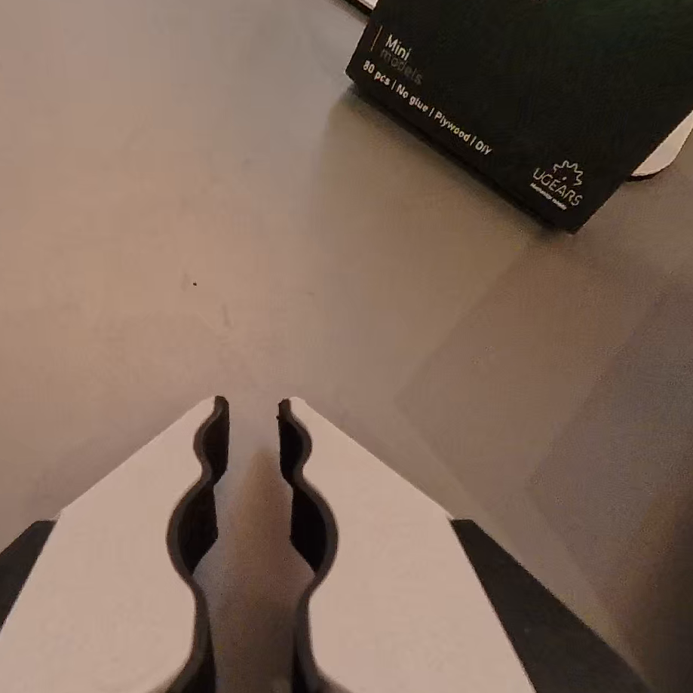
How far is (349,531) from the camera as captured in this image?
0.090 m

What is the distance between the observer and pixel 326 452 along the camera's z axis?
4.32 inches

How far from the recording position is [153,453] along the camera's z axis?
10.4 centimetres

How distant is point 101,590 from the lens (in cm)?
7.3

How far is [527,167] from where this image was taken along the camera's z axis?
0.220 meters

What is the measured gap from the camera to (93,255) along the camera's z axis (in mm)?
172

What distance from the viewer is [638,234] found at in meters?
0.247
